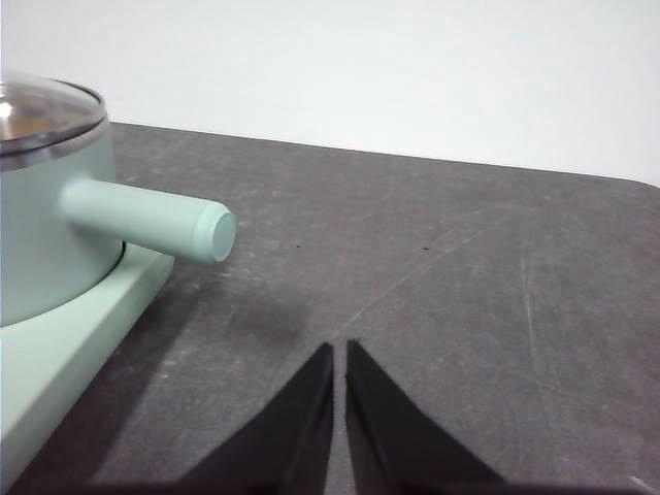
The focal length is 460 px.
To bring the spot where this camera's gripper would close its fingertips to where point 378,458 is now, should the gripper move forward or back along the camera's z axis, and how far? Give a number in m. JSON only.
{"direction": "back", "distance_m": 0.048}

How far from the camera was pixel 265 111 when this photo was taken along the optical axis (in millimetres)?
711

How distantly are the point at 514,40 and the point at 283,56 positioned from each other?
0.32 meters

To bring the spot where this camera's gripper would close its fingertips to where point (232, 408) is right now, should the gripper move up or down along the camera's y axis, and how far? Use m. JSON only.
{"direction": "down", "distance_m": 0.065}

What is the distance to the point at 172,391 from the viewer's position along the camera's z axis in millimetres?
279

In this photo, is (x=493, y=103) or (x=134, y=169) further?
(x=493, y=103)

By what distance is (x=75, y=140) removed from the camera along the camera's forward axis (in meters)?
0.23

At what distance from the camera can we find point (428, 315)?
0.37 m

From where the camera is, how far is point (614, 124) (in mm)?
680

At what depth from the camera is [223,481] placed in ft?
0.22

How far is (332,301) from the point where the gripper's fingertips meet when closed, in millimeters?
250

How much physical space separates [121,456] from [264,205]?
0.32 m

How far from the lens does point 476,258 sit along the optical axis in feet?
1.50

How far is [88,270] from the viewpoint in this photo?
0.863ft

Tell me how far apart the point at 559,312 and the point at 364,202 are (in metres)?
0.25

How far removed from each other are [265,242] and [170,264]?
122mm

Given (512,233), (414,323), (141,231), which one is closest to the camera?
(141,231)

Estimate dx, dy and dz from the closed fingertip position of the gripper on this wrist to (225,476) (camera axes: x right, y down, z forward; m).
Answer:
(-0.017, 0.004, -0.056)

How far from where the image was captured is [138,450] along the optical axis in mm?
243

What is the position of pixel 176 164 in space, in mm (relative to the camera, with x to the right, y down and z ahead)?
(-207, -105, 599)

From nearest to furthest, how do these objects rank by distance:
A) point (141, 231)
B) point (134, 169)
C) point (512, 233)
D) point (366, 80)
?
1. point (141, 231)
2. point (512, 233)
3. point (134, 169)
4. point (366, 80)

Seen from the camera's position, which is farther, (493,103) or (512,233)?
(493,103)

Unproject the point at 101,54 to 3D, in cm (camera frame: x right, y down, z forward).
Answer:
(-34.9, -28.3, 68.9)

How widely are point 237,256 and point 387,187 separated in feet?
0.83

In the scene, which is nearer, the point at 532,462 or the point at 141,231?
the point at 141,231

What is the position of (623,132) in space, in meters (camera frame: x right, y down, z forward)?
(0.417, -0.166, 0.684)

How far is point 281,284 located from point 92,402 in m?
0.16
